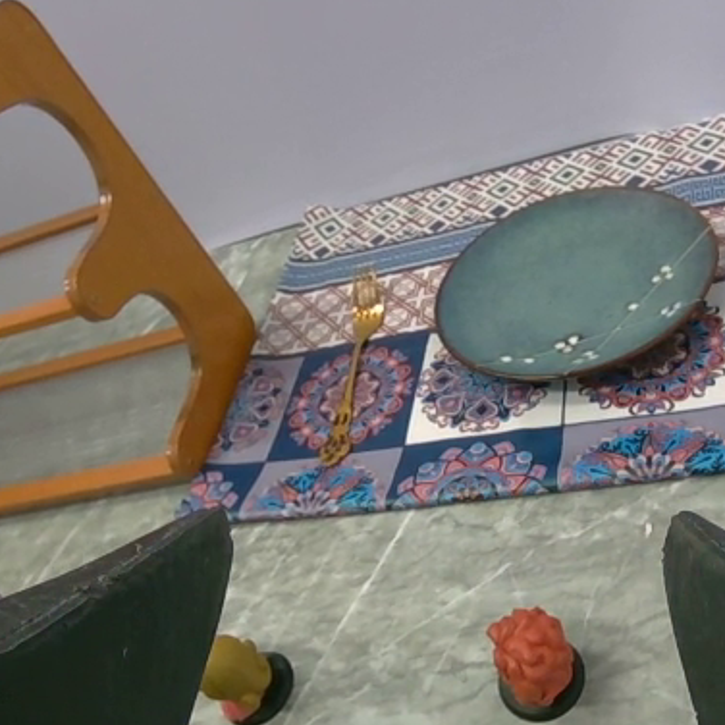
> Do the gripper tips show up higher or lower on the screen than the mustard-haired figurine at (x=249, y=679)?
Higher.
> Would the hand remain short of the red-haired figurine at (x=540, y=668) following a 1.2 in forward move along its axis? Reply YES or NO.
YES.
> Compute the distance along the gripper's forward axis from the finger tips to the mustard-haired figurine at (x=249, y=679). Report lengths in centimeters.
8.4
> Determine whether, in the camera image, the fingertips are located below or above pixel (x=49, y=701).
Above.
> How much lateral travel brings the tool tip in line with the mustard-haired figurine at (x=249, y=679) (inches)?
left 4.7
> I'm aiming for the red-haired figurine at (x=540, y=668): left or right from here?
right
